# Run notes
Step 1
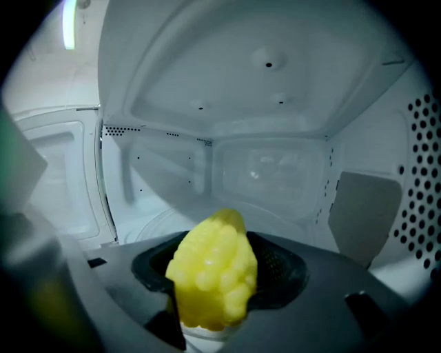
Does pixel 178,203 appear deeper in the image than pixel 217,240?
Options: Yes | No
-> Yes
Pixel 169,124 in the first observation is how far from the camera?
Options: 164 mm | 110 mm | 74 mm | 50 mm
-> 164 mm
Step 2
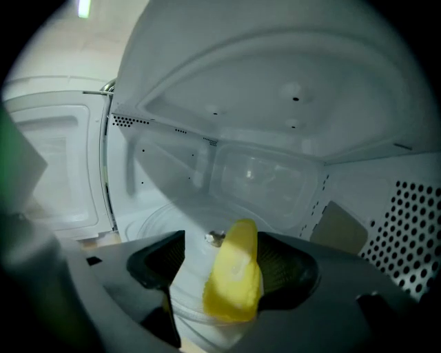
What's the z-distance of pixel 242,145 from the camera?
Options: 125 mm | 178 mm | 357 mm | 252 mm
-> 252 mm
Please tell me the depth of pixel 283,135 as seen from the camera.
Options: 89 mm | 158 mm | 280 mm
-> 158 mm
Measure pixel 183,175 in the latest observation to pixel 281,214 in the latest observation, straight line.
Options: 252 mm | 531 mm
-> 252 mm
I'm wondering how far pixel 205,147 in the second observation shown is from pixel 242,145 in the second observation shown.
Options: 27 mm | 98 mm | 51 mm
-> 98 mm
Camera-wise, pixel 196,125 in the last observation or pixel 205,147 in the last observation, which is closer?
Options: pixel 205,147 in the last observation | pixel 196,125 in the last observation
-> pixel 196,125 in the last observation
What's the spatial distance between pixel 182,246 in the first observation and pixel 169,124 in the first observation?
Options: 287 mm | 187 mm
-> 187 mm
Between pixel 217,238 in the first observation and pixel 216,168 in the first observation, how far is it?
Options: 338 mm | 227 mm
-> 227 mm
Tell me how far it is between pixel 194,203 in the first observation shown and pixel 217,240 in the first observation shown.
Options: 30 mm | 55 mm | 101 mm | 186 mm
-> 186 mm
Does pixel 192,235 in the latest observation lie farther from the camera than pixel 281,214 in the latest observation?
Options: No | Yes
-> No
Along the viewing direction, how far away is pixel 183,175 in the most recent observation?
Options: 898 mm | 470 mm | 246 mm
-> 246 mm
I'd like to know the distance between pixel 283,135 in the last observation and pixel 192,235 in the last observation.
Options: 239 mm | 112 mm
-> 239 mm
